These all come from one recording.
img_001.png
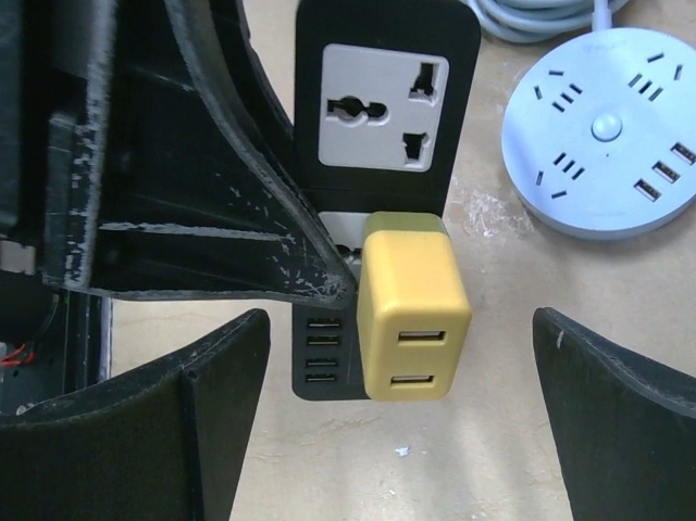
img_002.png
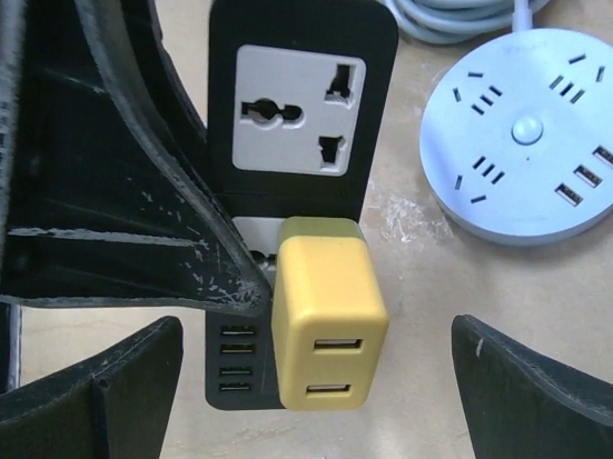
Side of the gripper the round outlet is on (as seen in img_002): right
